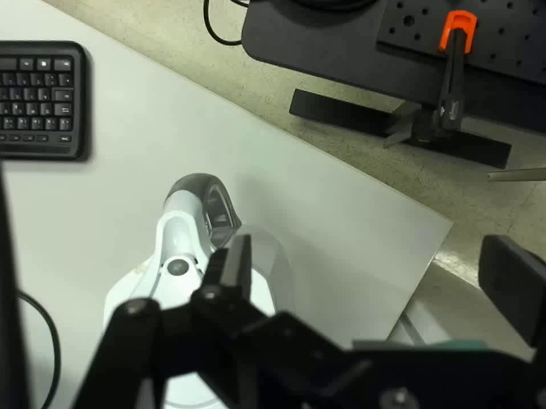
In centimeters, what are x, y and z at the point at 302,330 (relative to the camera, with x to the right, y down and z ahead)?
(0.7, 2.8, 9.2)

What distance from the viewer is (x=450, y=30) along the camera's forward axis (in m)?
0.414

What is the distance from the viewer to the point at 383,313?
57.4 cm

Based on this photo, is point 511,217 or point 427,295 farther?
point 511,217

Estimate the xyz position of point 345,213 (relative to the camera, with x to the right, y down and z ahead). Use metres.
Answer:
(0.099, 0.013, 0.565)

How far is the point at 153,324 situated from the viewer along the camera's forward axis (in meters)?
0.100

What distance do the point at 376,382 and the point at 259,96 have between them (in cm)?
136.3

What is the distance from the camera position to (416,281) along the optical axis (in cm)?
56.7

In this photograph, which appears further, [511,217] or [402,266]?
[511,217]

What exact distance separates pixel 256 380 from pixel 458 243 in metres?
1.454

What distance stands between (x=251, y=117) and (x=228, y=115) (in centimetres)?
3.1

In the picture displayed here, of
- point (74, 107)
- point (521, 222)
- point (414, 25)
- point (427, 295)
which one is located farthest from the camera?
point (521, 222)

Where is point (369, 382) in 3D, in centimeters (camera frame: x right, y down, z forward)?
(1.8, 3.2, 7.5)

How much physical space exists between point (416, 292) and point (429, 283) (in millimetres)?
113

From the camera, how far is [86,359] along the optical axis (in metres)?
0.613

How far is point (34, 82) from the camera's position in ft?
1.845

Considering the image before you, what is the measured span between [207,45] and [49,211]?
958 mm

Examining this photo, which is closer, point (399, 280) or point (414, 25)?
point (414, 25)

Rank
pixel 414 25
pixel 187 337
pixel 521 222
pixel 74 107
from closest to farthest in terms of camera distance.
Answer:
pixel 187 337
pixel 414 25
pixel 74 107
pixel 521 222

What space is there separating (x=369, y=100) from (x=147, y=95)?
92.6cm

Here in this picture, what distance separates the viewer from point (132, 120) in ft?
1.900

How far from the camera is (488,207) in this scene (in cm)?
138.1

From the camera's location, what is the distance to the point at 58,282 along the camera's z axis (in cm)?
60.8
